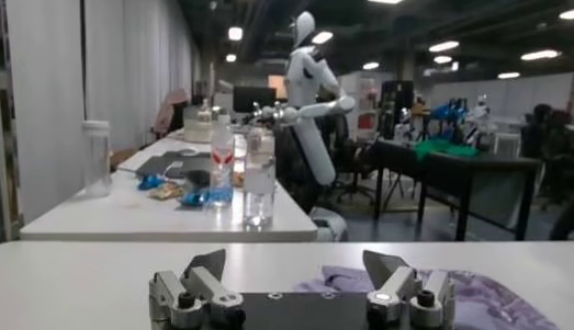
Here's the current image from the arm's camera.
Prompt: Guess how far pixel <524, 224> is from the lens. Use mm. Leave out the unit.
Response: 2475

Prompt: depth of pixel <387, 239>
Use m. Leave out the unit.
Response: 2.968

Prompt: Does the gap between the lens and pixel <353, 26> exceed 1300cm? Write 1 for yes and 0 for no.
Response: 0

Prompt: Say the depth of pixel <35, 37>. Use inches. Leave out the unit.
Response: 81.8

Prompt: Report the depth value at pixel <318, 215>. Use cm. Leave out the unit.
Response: 258.7

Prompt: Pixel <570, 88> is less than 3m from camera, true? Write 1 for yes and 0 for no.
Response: 0

